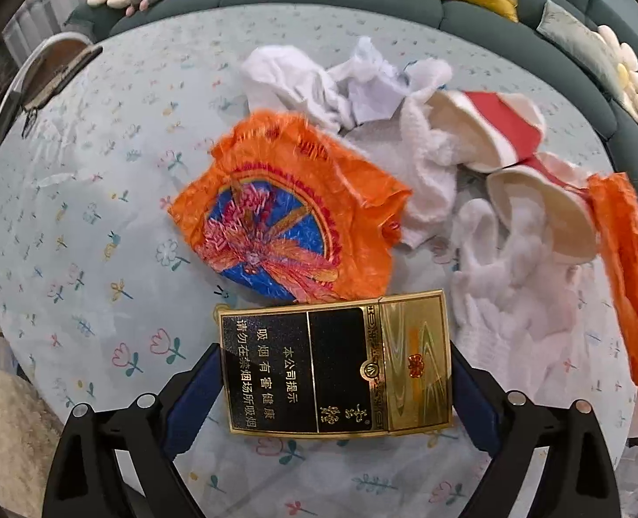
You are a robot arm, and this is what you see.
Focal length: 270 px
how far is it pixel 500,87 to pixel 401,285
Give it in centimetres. 28.5
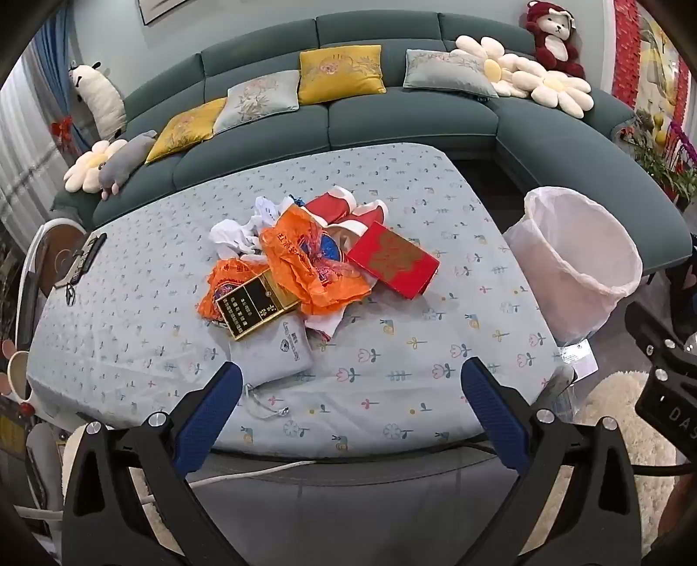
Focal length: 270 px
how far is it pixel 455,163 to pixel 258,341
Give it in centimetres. 133.5
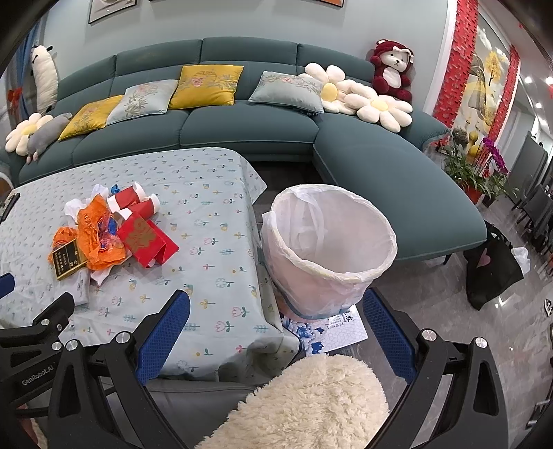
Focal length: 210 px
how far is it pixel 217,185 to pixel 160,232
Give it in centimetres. 17.8
